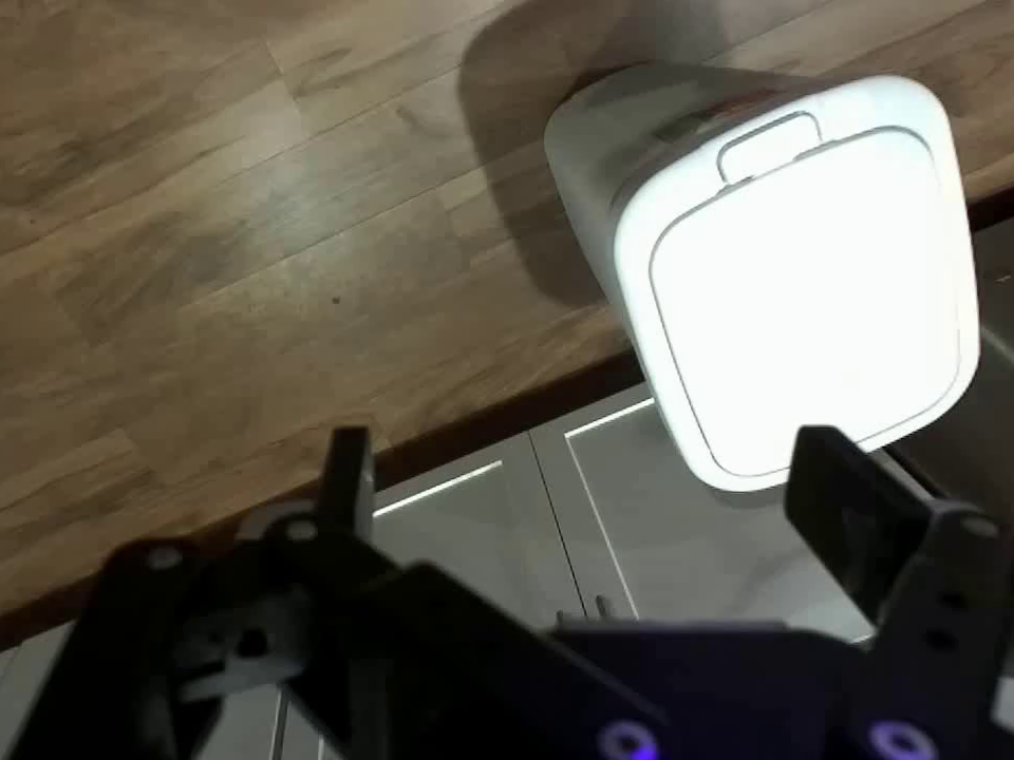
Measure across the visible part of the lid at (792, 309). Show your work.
Physical size ≈ 26.7 cm
Edges: (665, 338), (956, 273)
Apparent size = √((956 − 665)² + (338 − 273)²) = 298 px
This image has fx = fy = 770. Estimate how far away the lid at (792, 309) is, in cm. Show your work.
Distance = focal length × physical size ÷ apparent size = 770 × 26.7 ÷ 298 = 69.0 cm
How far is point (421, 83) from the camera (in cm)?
116.9
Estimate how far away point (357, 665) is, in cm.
9.6
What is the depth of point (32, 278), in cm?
126.5
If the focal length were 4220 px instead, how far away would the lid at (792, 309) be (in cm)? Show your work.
Distance = focal length × physical size ÷ apparent size = 4220 × 26.7 ÷ 298 = 378.1 cm
